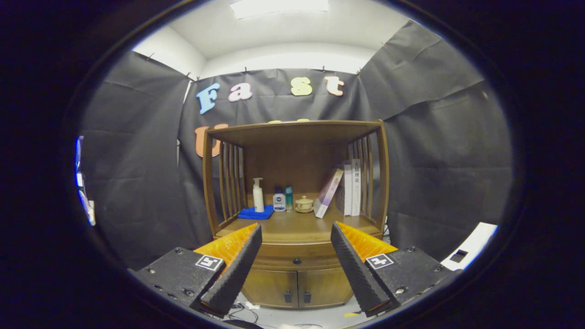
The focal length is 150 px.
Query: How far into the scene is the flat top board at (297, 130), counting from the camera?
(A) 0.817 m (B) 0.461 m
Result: (B) 0.461 m
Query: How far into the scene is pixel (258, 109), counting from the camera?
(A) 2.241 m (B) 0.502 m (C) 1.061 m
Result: (C) 1.061 m
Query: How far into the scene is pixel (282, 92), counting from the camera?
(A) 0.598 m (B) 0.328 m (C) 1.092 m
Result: (C) 1.092 m
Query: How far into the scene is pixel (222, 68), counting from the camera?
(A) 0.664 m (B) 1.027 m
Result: (B) 1.027 m
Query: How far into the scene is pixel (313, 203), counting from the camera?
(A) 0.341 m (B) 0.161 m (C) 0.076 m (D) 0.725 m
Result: (D) 0.725 m
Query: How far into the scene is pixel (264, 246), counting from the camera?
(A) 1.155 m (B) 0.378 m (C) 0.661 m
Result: (B) 0.378 m
